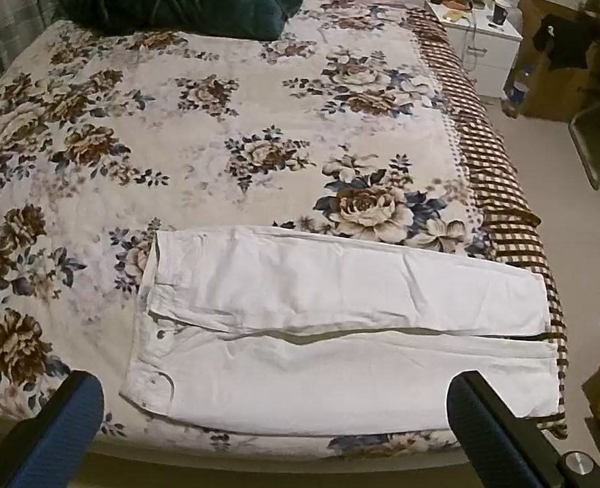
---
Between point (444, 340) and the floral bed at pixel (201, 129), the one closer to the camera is point (444, 340).
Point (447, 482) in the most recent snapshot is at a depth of 4.1 ft.
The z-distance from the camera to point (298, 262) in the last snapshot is 3.4 ft.
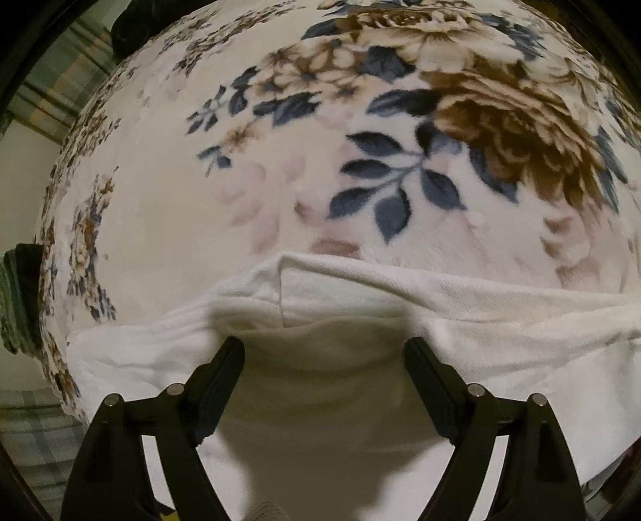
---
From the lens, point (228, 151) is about 0.6 ft away.
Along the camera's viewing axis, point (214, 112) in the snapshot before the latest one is 4.5 ft out.
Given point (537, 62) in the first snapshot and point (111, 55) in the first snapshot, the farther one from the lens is point (537, 62) in the first snapshot.
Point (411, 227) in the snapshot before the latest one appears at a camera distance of 3.6 ft.
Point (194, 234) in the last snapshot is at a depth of 0.6 ft.
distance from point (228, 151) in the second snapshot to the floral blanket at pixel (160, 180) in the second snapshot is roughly 0.3 ft
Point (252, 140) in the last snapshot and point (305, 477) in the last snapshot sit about 0.8 ft from each other.
